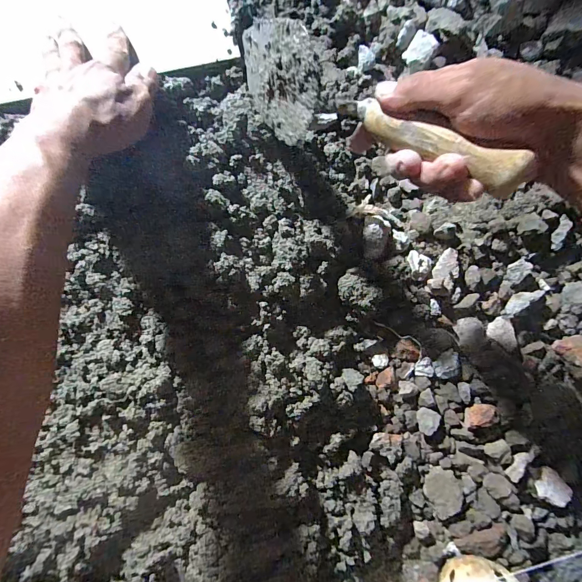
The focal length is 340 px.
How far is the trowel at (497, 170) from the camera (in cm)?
27.1
